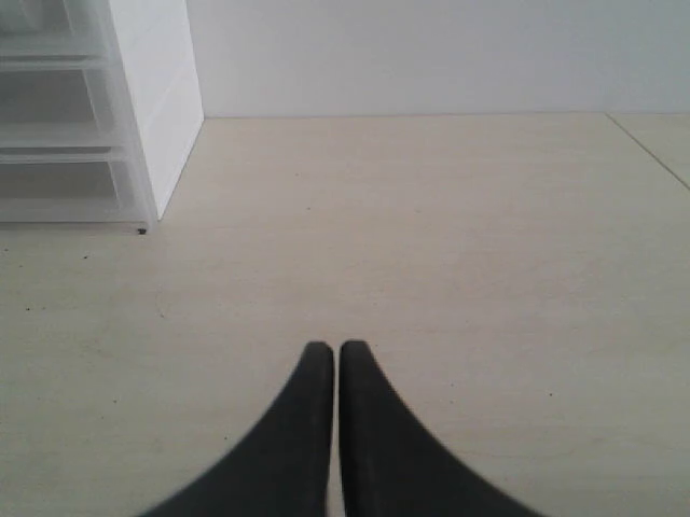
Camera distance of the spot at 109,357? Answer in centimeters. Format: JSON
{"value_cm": 34.8}
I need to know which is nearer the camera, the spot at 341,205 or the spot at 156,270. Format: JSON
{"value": "spot at 156,270"}
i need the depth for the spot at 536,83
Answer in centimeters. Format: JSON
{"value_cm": 65.2}
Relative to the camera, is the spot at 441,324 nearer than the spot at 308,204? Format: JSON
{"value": true}
